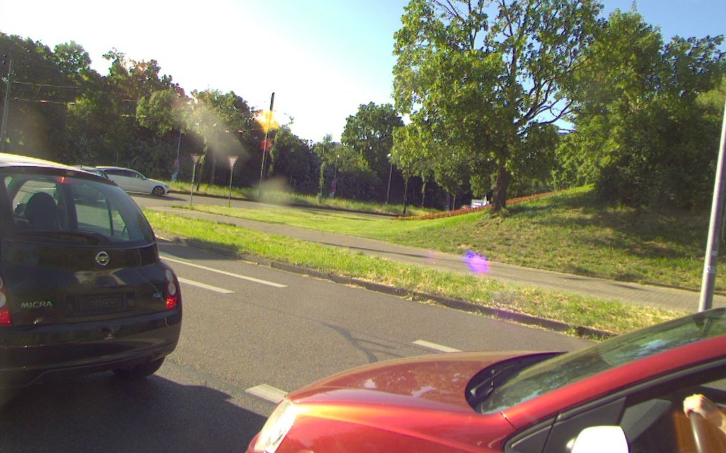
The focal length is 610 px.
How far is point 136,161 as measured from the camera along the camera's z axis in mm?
72562

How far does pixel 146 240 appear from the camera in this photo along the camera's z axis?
433 cm

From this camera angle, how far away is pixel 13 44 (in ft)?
208

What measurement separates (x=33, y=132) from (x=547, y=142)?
64.4 meters

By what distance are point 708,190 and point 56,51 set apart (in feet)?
238

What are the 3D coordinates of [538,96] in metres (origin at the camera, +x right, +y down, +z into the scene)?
(6.89, -4.93, 24.13)

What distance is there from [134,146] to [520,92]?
63.3m

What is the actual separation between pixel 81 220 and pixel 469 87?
17013mm

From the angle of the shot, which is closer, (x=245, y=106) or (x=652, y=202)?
(x=652, y=202)

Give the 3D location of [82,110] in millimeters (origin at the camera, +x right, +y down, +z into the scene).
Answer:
(-35413, -14086, 75755)

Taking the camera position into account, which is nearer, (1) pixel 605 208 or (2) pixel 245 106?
(1) pixel 605 208

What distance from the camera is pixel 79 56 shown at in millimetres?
73286

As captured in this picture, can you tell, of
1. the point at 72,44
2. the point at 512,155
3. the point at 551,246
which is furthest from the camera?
the point at 72,44

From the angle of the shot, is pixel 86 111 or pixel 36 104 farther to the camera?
pixel 86 111

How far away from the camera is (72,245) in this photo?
3727 millimetres

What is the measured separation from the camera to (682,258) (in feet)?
56.1

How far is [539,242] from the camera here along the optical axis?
2016 centimetres

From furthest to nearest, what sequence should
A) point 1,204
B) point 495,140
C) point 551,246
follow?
point 495,140
point 551,246
point 1,204

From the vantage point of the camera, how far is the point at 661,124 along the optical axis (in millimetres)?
19802

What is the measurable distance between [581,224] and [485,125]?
4.63 meters

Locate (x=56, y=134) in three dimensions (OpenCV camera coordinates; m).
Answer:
(-34.90, -10.09, 68.31)

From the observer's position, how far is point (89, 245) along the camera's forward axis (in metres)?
3.78

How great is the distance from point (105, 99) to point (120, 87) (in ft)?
14.6
